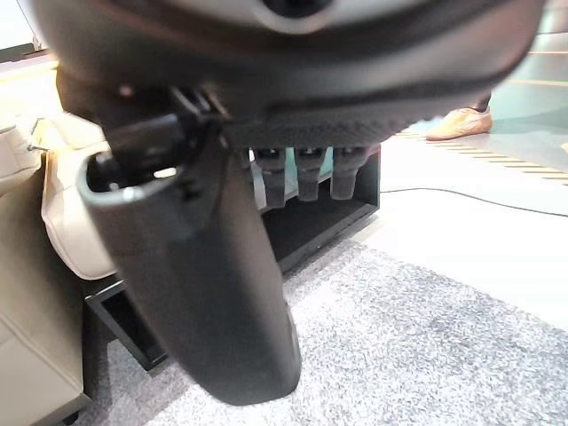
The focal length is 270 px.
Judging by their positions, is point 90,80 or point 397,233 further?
point 397,233

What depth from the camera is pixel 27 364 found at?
1.151ft

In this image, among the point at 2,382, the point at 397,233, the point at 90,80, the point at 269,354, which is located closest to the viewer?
the point at 90,80

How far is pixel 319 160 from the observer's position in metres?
0.123

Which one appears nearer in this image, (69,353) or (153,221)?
(153,221)

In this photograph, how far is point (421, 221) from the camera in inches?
28.23

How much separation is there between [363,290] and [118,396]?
489 mm

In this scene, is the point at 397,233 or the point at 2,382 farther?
the point at 397,233

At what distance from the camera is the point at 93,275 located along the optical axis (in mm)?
392

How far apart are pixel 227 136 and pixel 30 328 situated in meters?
0.456

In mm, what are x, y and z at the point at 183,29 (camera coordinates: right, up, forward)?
(-16, 30, 43)

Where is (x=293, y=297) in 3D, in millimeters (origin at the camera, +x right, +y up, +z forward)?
(25, -167, 571)

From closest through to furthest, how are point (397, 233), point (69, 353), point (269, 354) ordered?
point (269, 354) < point (69, 353) < point (397, 233)

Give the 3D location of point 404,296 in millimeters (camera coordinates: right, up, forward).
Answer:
(239, -150, 520)

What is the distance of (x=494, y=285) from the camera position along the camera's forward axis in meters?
0.506

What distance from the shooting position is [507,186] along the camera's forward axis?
0.779 metres

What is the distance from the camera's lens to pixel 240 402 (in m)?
0.092

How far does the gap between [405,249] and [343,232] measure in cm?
15.7

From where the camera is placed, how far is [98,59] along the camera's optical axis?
48mm

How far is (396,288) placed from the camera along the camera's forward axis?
540 millimetres

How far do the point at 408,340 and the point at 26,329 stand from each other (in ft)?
1.822

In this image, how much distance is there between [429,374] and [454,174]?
28.08 inches

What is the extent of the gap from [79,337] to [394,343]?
52.8 centimetres
